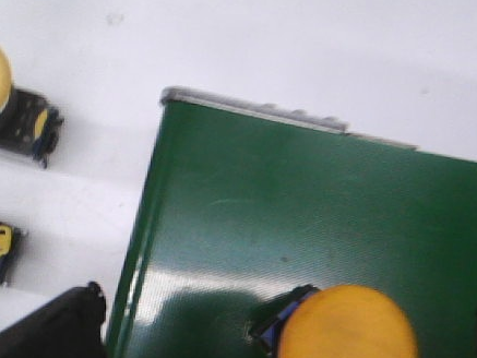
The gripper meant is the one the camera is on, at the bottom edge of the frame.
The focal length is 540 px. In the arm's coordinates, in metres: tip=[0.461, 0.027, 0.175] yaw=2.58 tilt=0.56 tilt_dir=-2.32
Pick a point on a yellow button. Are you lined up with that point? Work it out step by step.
Yellow button: pixel (347, 357)
Where the gripper would land: (275, 342)
Error right in the picture ≈ 0.020 m
Error up in the picture ≈ -0.003 m
Picture right, in the arm's axes = (cos(yaw), sin(yaw)) = (cos(2.58), sin(2.58)) = (-0.846, 0.533)
Picture up, in the arm's axes = (-sin(yaw), cos(yaw)) = (-0.533, -0.846)
Move = error right · picture right + error up · picture up = 0.020 · (-0.846, 0.533) + (-0.003) · (-0.533, -0.846) = (-0.015, 0.013) m
New position = tip + move = (0.461, 0.027) + (-0.015, 0.013) = (0.446, 0.040) m
Distance to move = √((-0.015)² + 0.013²) = 0.01985 m
Lined up (within 0.02 m)? 0.01985 < 0.02, so yes
